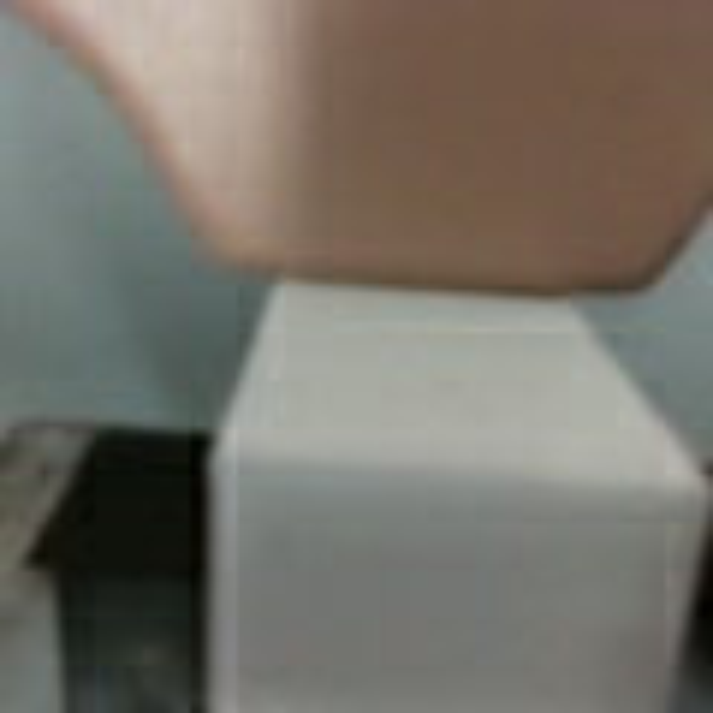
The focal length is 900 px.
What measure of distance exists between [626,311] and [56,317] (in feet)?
0.220

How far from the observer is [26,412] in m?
0.110

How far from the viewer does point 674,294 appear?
107 millimetres

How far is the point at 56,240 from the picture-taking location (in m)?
0.102

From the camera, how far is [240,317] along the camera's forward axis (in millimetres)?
106

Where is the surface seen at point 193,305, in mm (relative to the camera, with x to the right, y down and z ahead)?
(-22, -9, 105)

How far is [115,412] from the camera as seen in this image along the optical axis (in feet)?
0.361

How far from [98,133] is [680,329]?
70 mm

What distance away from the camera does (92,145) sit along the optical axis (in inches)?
3.87

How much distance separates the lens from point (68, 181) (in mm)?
100

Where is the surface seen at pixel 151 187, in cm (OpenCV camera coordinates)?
(-2.6, -2.2, 10.0)

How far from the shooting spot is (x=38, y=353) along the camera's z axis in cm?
10.7

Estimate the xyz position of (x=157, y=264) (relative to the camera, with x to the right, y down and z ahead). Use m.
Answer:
(-0.026, -0.014, 0.103)

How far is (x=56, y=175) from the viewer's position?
0.099 meters

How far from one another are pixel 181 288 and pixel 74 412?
2.1 cm
